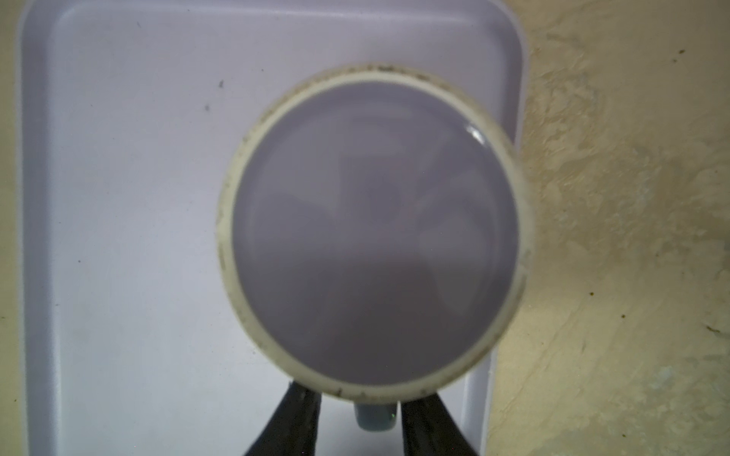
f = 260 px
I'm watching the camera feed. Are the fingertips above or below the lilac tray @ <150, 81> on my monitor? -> below
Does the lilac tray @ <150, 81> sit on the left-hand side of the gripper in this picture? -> yes
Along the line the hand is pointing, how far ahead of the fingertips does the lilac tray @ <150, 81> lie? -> 10.6 cm
